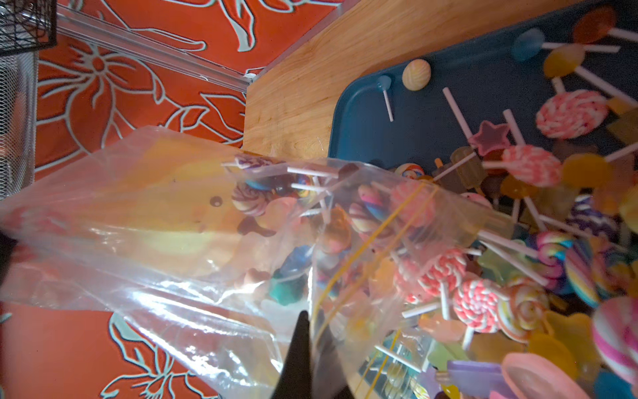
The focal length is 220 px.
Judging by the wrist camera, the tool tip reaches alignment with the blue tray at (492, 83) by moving up.
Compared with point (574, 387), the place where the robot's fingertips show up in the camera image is higher.
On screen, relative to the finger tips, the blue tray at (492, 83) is higher.
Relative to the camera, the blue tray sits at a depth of 0.148 m.
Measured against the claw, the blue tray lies right.
